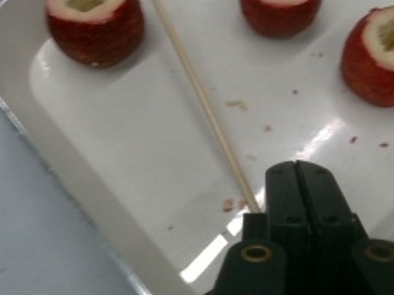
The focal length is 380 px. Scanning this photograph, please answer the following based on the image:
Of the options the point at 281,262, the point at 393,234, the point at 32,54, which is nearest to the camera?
the point at 281,262

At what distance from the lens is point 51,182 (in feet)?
0.420

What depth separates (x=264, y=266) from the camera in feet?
0.208

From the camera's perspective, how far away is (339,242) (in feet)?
0.226

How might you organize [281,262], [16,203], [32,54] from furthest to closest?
[32,54], [16,203], [281,262]

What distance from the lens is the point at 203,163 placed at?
0.395 feet

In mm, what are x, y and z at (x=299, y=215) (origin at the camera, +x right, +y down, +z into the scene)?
(21, 14, 74)

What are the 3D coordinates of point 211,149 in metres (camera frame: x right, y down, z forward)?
(0.005, 0.001, 0.122)

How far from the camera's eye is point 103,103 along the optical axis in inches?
5.35

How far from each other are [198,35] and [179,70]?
17 mm

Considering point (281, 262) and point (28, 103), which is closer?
point (281, 262)

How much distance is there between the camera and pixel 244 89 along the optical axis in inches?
5.12

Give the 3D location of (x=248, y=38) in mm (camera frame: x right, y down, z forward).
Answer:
(19, -40, 139)

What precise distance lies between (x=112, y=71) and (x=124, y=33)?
0.052 ft

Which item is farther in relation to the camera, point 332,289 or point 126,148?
point 126,148

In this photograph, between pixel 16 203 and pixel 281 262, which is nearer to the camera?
pixel 281 262

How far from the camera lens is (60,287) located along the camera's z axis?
113 mm

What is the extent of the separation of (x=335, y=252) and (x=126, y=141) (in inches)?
3.16

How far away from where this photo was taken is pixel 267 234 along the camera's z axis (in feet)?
0.242

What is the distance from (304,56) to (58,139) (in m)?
0.088

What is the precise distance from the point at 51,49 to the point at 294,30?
89mm

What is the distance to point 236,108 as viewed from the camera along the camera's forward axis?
0.127 m

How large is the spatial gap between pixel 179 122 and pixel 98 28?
0.038 metres
